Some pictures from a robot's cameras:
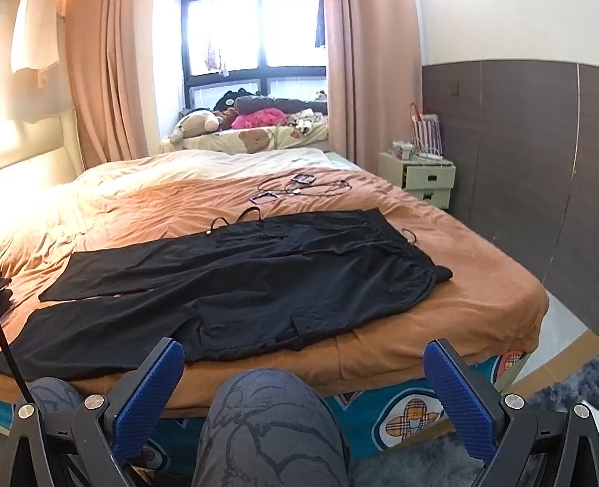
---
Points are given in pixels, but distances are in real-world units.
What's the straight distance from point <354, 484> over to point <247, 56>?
2569 millimetres
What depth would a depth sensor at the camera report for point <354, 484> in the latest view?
500 millimetres
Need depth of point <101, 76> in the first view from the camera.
1408 millimetres
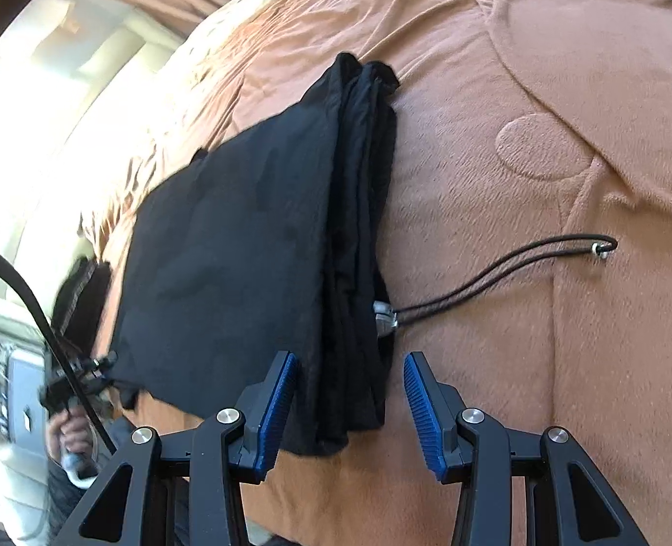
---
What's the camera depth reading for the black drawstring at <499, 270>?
124 millimetres
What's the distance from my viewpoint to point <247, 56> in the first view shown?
1974 millimetres
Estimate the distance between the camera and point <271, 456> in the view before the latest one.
203 millimetres
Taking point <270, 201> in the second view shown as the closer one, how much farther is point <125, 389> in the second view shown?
159 millimetres
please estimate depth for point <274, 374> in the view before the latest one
307 millimetres
